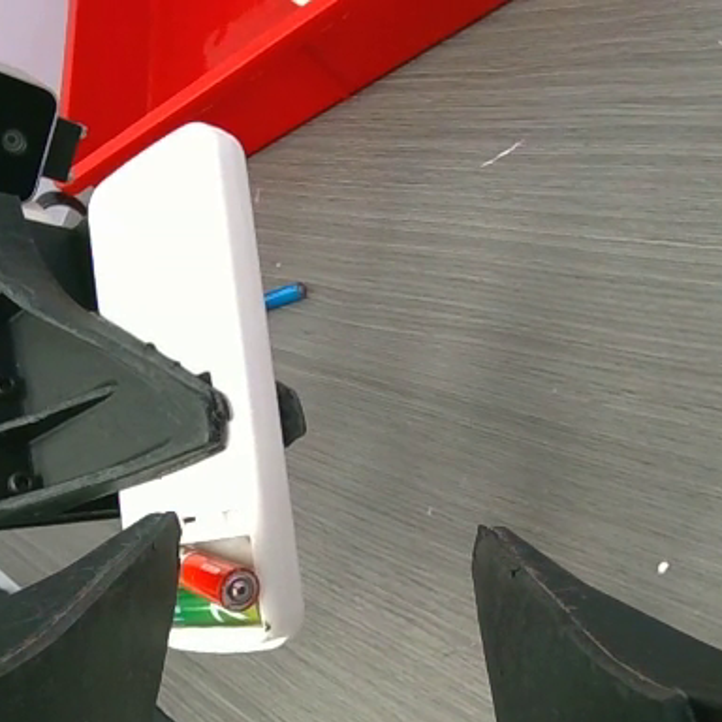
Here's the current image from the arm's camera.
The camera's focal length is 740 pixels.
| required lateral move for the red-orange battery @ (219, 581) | left |
